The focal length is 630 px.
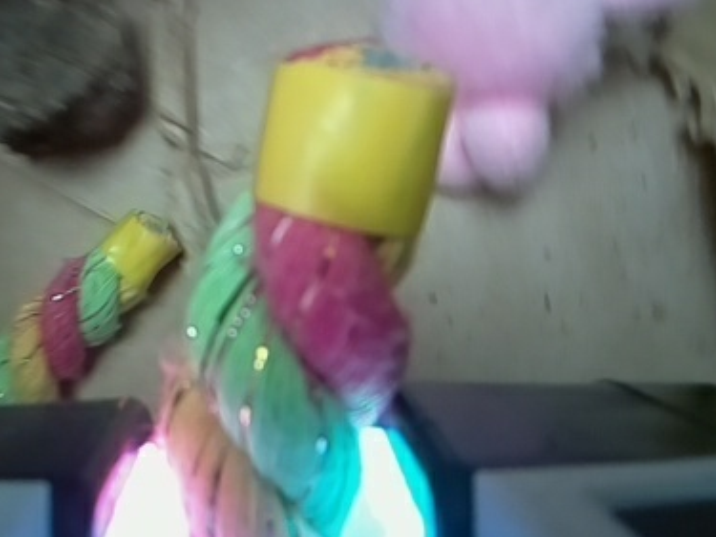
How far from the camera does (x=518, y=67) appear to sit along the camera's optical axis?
0.112 meters

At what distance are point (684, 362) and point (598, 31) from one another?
77 mm

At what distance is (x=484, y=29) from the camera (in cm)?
10.9

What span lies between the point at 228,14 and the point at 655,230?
107mm

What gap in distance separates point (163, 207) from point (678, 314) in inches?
4.53

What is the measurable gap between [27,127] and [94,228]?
32mm

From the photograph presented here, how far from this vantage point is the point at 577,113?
0.147 metres

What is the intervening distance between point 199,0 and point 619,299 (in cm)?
11.5

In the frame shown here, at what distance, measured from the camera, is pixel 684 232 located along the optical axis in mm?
149

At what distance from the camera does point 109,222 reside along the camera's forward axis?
13.3 cm

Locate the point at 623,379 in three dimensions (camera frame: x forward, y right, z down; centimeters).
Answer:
(14.8, 5.7, 2.4)

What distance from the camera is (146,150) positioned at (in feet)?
0.437

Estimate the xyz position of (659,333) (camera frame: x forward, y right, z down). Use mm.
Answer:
(148, 65, 14)

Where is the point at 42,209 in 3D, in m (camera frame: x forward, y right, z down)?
(0.131, -0.070, -0.013)

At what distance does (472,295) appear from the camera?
5.72 inches

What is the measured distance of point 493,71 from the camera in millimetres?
114

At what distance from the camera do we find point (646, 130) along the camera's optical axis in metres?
0.148
